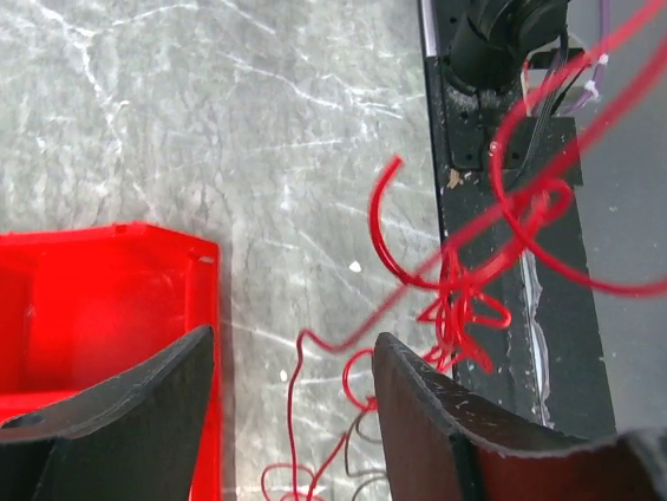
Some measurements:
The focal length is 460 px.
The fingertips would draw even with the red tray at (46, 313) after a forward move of 141 mm.
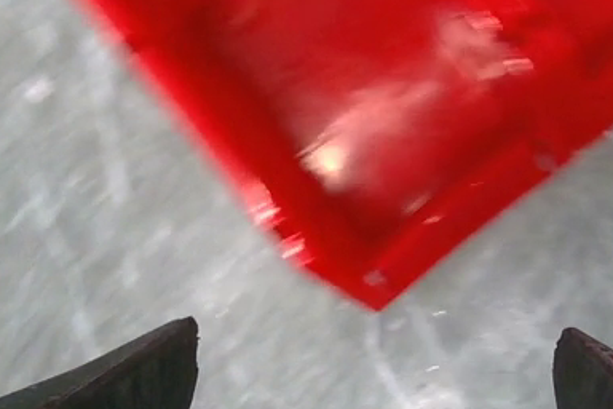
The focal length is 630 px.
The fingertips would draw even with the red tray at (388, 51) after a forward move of 190 mm.
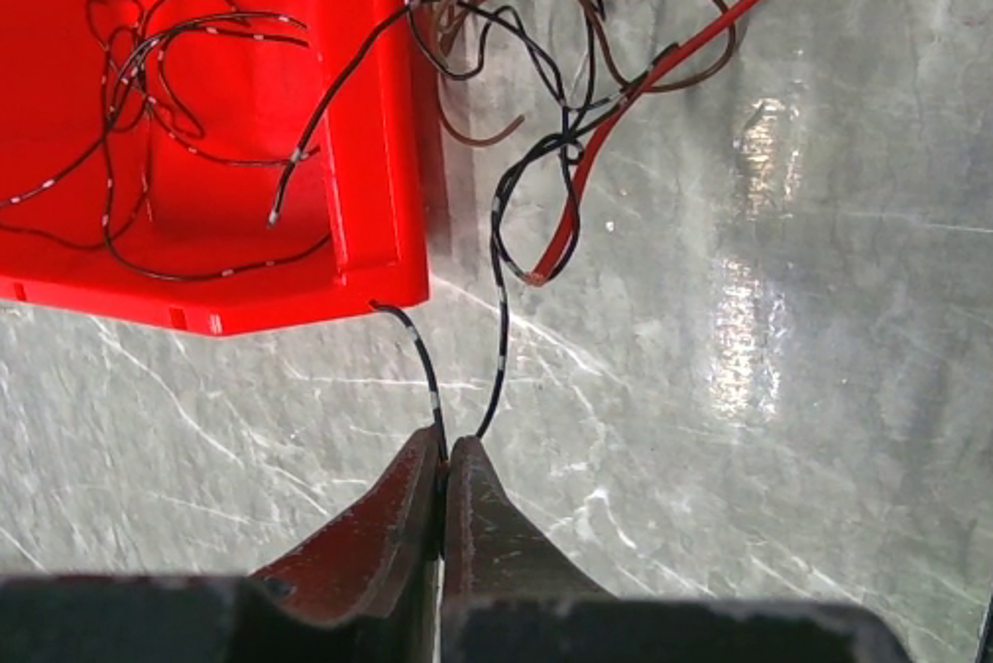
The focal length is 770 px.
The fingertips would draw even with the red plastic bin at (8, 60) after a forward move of 185 mm.
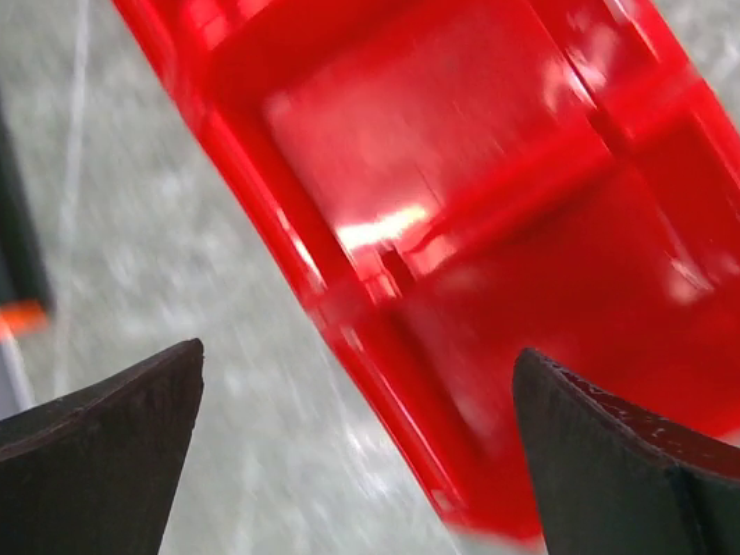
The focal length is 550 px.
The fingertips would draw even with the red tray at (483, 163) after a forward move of 142 mm.
